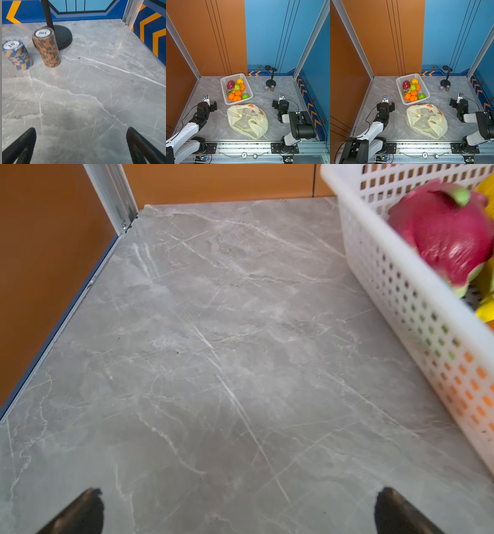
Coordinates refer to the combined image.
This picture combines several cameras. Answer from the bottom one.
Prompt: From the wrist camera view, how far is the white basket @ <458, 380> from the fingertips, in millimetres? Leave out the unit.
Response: 173

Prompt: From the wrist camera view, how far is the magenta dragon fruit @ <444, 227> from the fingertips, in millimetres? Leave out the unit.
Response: 259

